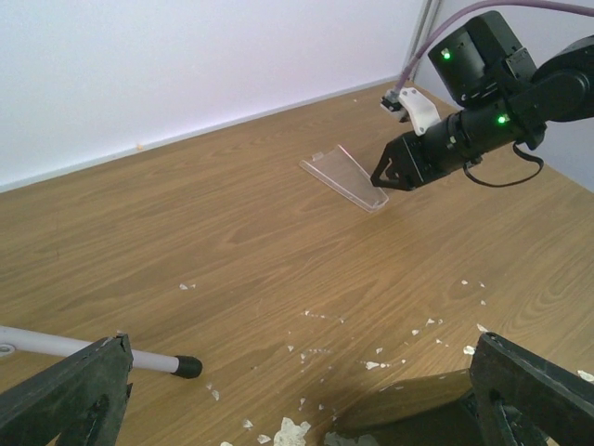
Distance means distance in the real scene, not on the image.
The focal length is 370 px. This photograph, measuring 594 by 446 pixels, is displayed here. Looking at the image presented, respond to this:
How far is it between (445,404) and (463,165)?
319mm

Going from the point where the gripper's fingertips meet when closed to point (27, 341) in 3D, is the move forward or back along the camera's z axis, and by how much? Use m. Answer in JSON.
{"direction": "forward", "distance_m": 0.150}

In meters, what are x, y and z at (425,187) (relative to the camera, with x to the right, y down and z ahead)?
(0.203, -0.062, 0.567)

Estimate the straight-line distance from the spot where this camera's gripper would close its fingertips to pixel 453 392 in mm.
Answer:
125

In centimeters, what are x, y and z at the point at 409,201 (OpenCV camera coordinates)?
(17.0, -3.8, 54.1)

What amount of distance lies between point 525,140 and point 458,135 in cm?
6.4

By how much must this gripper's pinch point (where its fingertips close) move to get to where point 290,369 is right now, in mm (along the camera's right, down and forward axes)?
(-6, 106, 264)

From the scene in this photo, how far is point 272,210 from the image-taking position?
0.50 metres

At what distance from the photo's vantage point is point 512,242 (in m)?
0.50

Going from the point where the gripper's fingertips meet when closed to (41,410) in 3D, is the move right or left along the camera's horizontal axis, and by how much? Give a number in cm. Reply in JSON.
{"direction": "left", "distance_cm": 4.6}

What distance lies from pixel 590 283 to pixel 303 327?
1.268ft

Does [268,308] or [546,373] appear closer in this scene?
[546,373]

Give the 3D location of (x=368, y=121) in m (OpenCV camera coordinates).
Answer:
(0.136, -0.198, 0.682)

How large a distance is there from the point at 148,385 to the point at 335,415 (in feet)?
0.58

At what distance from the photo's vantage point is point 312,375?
357 mm

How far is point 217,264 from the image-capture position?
43.3 centimetres

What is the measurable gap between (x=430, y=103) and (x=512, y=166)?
0.28 meters

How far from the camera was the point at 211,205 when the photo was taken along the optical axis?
0.50m

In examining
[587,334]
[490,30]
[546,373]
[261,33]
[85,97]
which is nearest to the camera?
[546,373]

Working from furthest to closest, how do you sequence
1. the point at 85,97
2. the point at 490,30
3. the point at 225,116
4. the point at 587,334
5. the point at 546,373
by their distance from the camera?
1. the point at 225,116
2. the point at 85,97
3. the point at 587,334
4. the point at 490,30
5. the point at 546,373

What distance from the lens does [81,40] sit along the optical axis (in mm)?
437

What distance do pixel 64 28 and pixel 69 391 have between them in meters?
0.49

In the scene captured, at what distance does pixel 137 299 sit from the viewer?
39.3cm

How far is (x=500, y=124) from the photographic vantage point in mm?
353

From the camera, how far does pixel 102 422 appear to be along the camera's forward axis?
0.270 feet

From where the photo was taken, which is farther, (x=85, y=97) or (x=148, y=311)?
(x=85, y=97)

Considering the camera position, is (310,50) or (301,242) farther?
(310,50)
